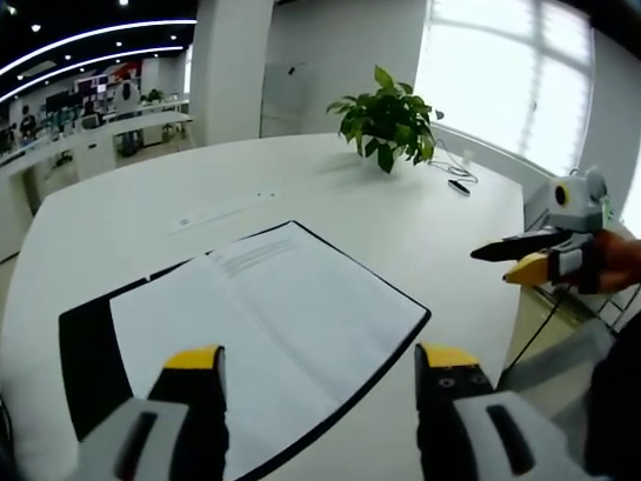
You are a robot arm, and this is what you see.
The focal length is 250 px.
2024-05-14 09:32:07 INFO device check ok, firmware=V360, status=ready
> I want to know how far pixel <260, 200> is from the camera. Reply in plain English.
It's 56.7 centimeters away.
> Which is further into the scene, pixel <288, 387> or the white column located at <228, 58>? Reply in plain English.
The white column located at <228, 58> is more distant.
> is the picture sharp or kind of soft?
kind of soft and a bit blurry
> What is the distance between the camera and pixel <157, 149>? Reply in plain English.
344.6 centimeters from the camera.
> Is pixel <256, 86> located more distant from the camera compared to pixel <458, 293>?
yep
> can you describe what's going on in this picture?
a gripper with yellow-tipped fingers is hovering over a white table where a dark-covered notebook lies open. there's a leafy green plant further back, and another gripper is held in from the right side. behind the table is an office area with people and curved ceiling lights.
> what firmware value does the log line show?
the log line shows firmware V360.
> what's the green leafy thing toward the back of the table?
it's a plant with lots of broad green leaves.
